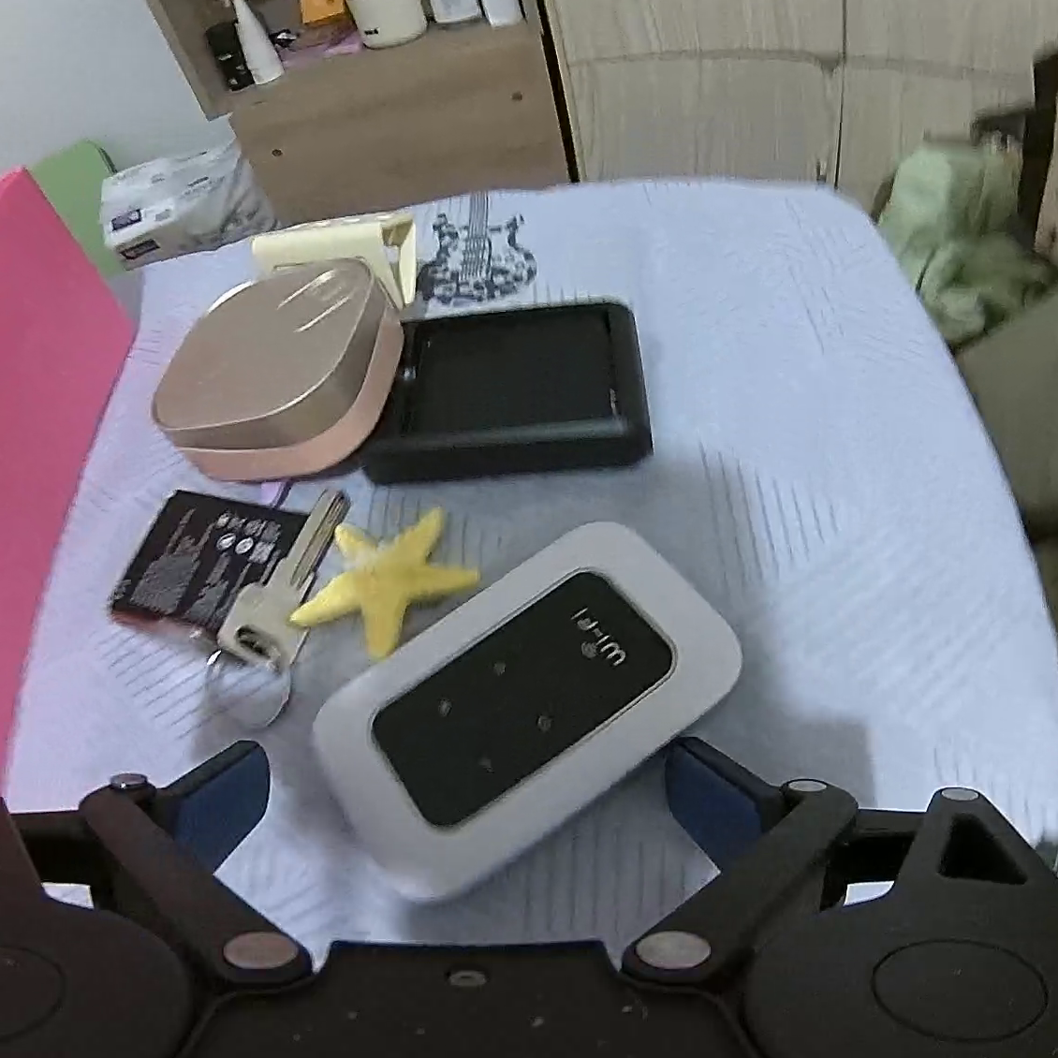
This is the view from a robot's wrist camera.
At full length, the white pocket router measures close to 89mm.
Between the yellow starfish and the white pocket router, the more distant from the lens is the yellow starfish.
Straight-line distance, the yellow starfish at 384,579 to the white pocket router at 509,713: 51mm.
